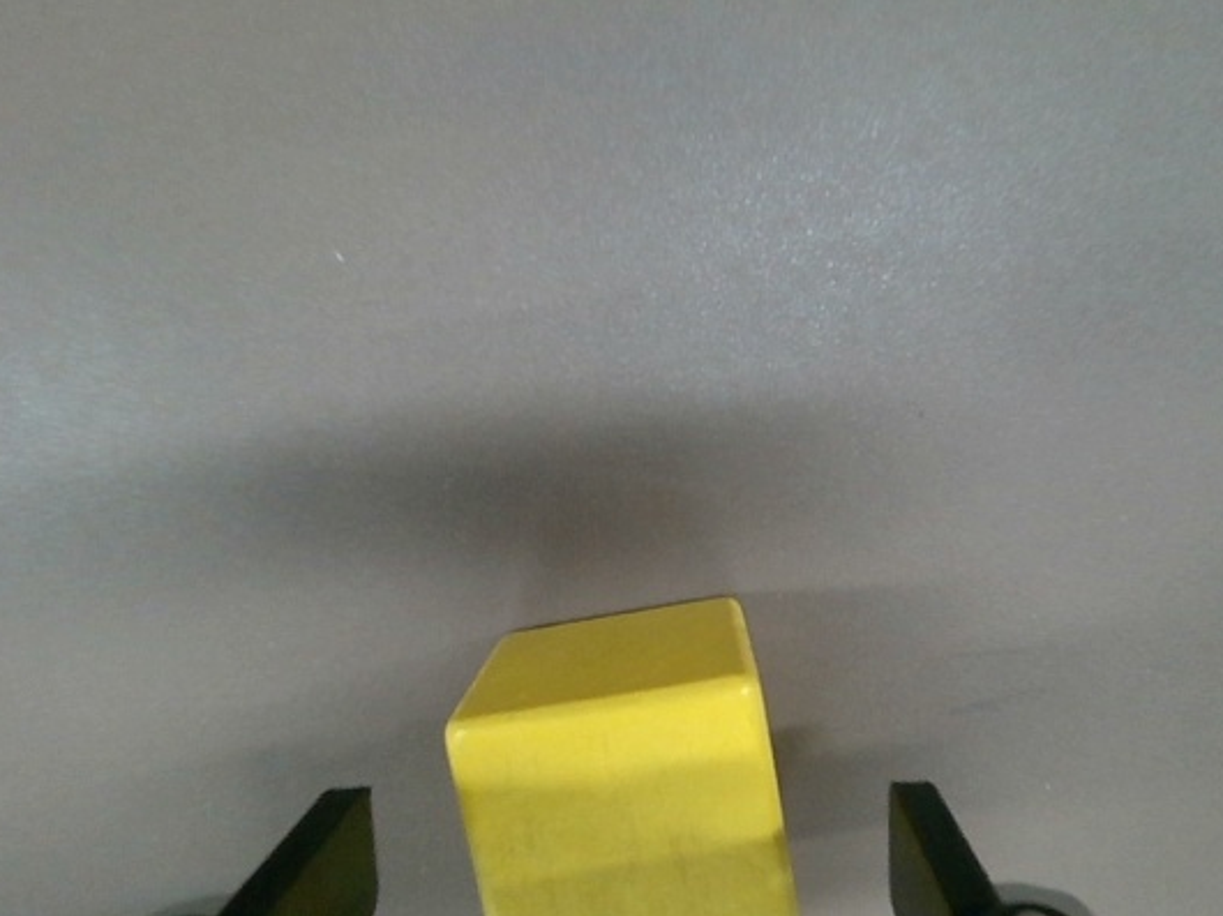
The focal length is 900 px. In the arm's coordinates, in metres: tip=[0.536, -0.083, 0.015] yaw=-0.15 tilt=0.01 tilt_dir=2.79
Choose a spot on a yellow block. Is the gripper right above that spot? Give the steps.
Yellow block: pixel (610, 753)
Going straight down, the gripper lands at: (632, 803)
Gap right in the image ≈ -0.002 m
Gap up in the image ≈ 0.019 m
Image right, in the arm's axes = (cos(yaw), sin(yaw)) = (cos(-0.15), sin(-0.15)) = (0.989, -0.149)
Image up, in the arm's axes = (-sin(yaw), cos(yaw)) = (0.149, 0.989)
Move = gap right * image right + gap up * image up = -0.002 * (0.989, -0.149) + 0.019 * (0.149, 0.989) = (0.001, 0.019) m
Target = tip + move = (0.536, -0.083) + (0.001, 0.019) = (0.537, -0.064) m
Length of the move = sqrt(0.001^2 + 0.019^2) = 0.019 m
Lined up (within 0.02 m)? 0.019 < 0.02, so yes
